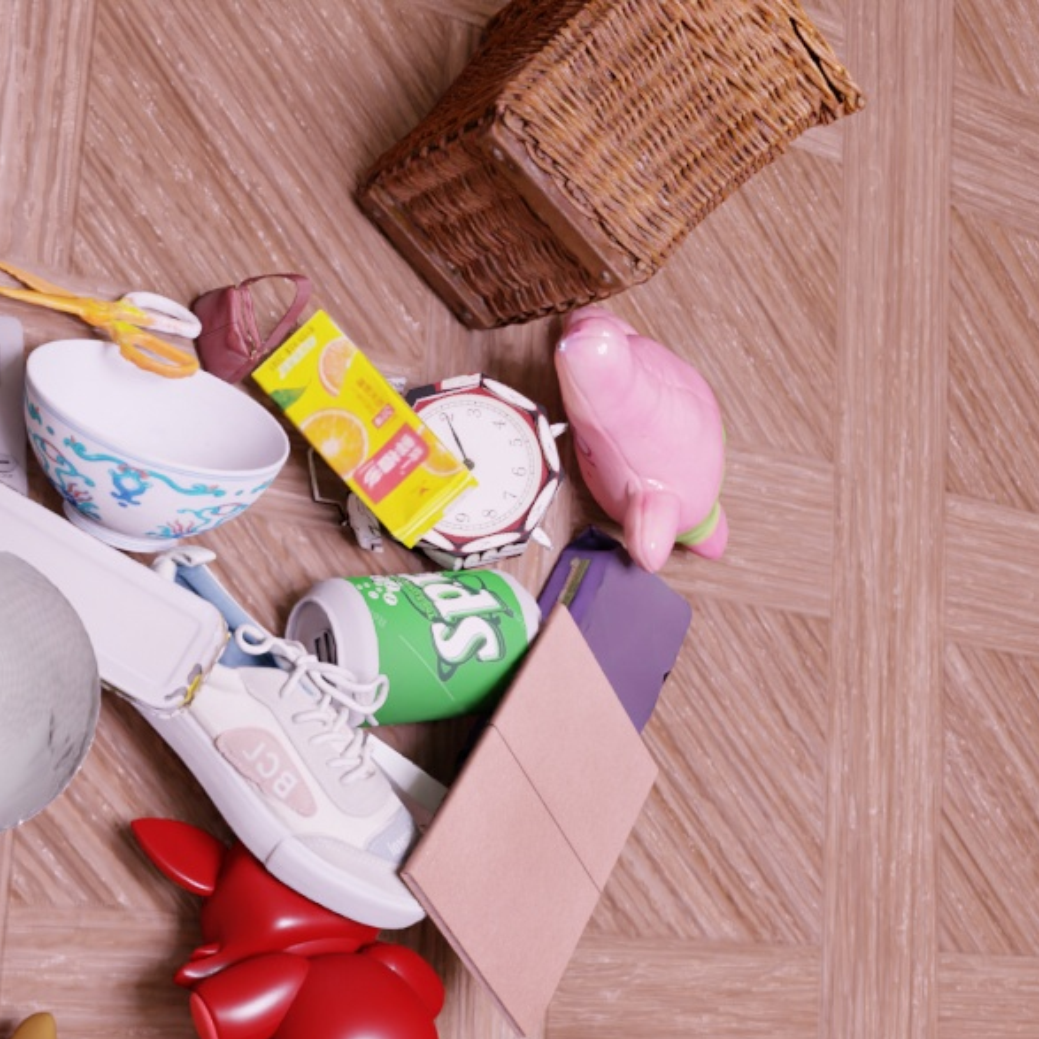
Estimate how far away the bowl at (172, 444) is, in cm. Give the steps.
Opposite edges: (29, 441), (289, 441)
Physical size ~ 14.1 cm
Size in pixels = 289 - 29 = 260 px
Focal length ~ 1620 px
Depth = focal length * physical size / size in pixels = 1620 * 14.1 / 260 = 87.9 cm
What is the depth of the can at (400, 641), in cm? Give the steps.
Opposite edges: (284, 636), (539, 621)
Physical size ~ 15.1 cm
Size in pixels = sqrt((539 - 284)**2 + (636 - 621)**2) = 255 px
Depth = focal length * physical size / size in pixels = 1620 * 15.1 / 255 = 95.9 cm
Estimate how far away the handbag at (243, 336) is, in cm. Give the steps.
Opposite edges: (190, 306), (306, 306)
Physical size ~ 6.5 cm
Size in pixels = 306 - 190 = 116 px
Depth = focal length * physical size / size in pixels = 1620 * 6.5 / 116 = 90.8 cm
